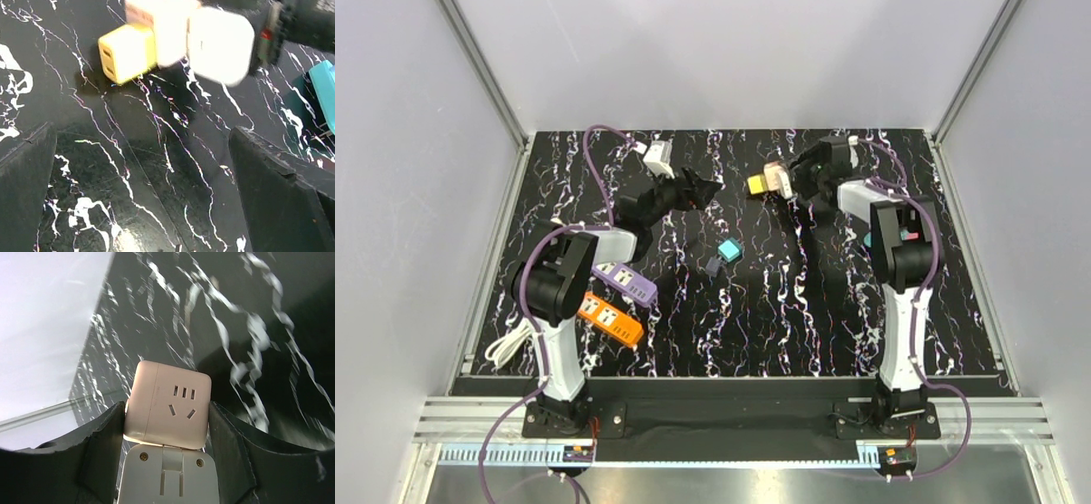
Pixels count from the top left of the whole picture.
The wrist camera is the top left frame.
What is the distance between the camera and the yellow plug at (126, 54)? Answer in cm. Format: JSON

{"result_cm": 30.0}

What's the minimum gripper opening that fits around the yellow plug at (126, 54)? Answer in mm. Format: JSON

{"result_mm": 53}

